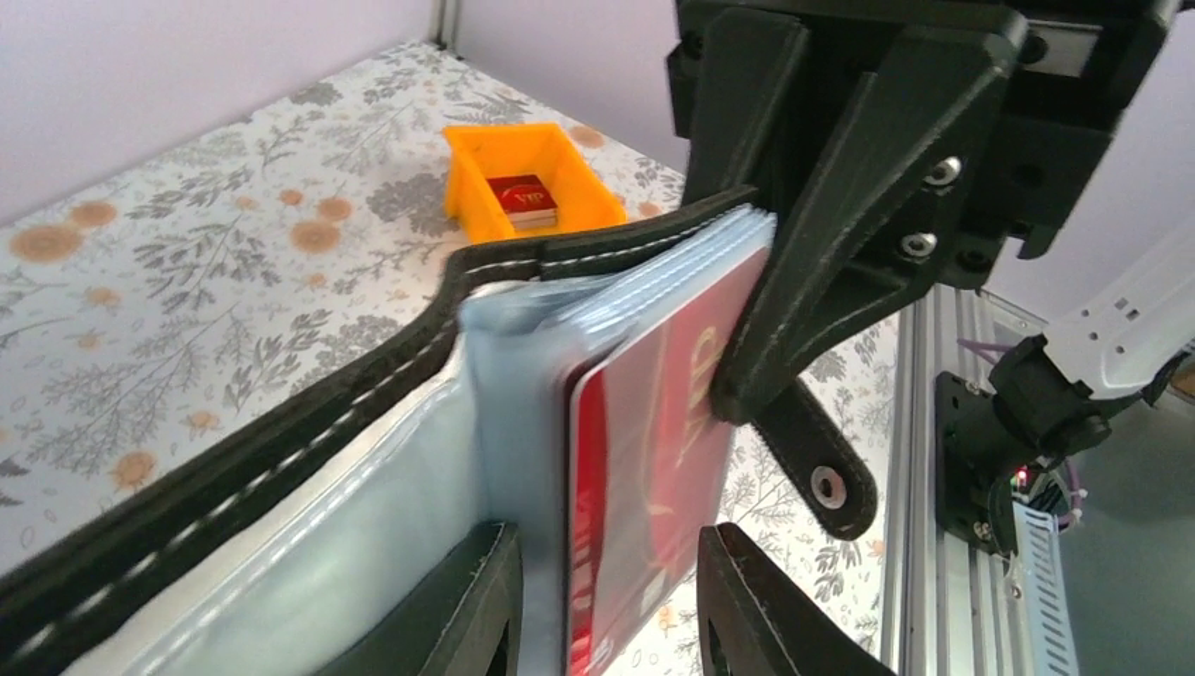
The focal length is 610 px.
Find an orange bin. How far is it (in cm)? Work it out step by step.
Location: (471, 157)
Edge pixels: (445, 186), (594, 174)
Size in pixels = √((594 - 445)² + (186 - 174)²) = 149 px
Physical size ≈ 13.9 cm
Distance from the camera = focal length · physical size / size in pixels = 610 · 13.9 / 149 = 56.9 cm
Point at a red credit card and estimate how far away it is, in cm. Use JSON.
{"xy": [650, 466], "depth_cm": 10.2}
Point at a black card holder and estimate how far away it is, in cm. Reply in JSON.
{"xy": [255, 466], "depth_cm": 5.6}
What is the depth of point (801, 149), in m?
0.137
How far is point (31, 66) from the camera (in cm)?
41.3
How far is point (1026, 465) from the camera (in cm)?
58.7
